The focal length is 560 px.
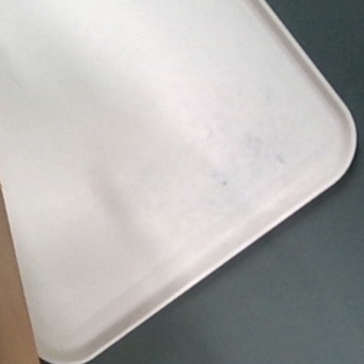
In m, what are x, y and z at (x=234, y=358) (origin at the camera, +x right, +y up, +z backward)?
(0.036, -0.122, -0.376)

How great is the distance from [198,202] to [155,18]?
127 millimetres

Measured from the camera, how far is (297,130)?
14.38 inches

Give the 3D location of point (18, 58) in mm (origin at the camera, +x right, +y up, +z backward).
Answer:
(-115, 86, -395)

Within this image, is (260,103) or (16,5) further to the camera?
(16,5)

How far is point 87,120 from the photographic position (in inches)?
15.27

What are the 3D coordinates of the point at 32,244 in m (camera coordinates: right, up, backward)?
(-0.107, -0.045, -0.396)

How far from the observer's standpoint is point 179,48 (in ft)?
1.235

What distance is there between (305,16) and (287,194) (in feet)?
0.376

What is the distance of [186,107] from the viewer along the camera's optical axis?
377mm

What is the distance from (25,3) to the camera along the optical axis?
39.3cm

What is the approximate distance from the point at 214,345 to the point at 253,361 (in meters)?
0.029

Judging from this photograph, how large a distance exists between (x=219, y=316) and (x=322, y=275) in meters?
0.076

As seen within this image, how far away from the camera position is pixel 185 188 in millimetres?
378

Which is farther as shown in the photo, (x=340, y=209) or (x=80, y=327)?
(x=80, y=327)

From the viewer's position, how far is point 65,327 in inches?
15.48

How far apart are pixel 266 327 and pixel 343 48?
0.622 ft

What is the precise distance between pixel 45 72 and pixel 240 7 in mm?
140

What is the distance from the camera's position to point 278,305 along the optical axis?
14.57 inches

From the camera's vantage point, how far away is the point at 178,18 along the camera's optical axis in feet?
1.234

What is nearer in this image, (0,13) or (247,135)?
(247,135)
